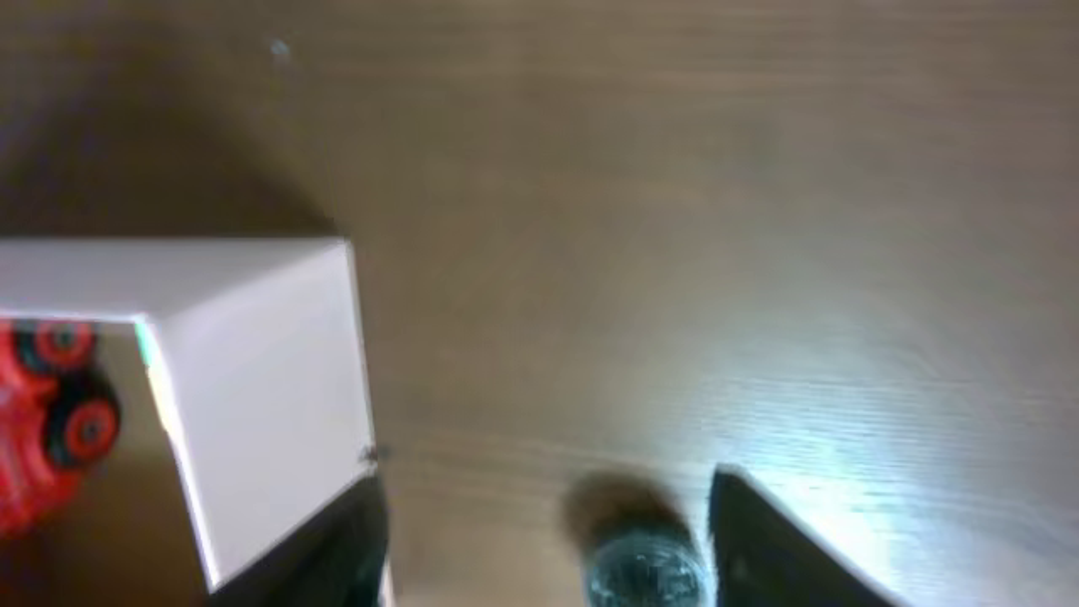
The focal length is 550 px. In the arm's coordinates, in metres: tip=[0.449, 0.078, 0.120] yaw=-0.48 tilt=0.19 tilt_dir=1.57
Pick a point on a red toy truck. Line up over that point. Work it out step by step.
Red toy truck: at (58, 398)
Where the gripper would land: (564, 307)
Offset right in the picture ~ -0.207 m
Offset up in the picture ~ -0.039 m
Picture right, in the arm's axes = (cos(yaw), sin(yaw)) = (cos(-0.48), sin(-0.48)) = (0.887, -0.462)
Picture up, in the arm's axes = (-sin(yaw), cos(yaw)) = (0.462, 0.887)
Move = offset right * picture right + offset up * picture up = -0.207 * (0.887, -0.462) + (-0.039) * (0.462, 0.887) = (-0.202, 0.061) m
New position = tip + move = (0.449, 0.078) + (-0.202, 0.061) = (0.247, 0.139) m
Distance to move = sqrt((-0.202)**2 + 0.061**2) = 0.211 m
Lined up before moving (within 0.02 m)? 0.211 >= 0.02, so no
